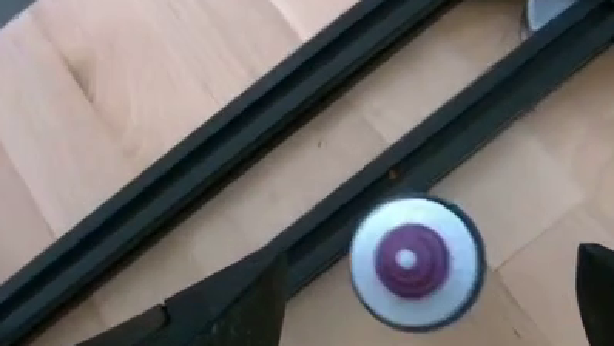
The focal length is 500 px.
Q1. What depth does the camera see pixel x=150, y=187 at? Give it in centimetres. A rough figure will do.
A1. 21 centimetres

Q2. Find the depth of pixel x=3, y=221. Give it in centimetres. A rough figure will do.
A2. 24 centimetres

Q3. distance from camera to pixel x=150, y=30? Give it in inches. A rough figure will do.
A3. 9 inches

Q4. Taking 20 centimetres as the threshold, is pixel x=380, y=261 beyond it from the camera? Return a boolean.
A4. false

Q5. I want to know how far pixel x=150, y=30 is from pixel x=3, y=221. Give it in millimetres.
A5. 107 millimetres

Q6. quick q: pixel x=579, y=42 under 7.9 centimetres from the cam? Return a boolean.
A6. false

